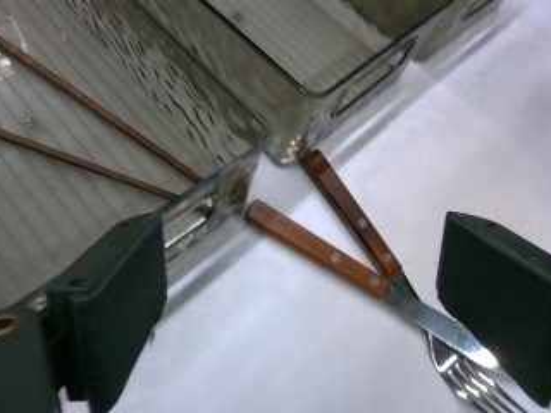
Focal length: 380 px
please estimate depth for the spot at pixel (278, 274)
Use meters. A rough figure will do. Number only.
0.23

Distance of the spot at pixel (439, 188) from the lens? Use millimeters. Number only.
279

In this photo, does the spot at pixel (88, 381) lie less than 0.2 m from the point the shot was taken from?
Yes.

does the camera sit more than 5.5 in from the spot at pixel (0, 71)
Yes.

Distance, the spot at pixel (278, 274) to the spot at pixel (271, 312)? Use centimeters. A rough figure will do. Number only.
2

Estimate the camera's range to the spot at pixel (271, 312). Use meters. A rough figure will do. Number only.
0.22

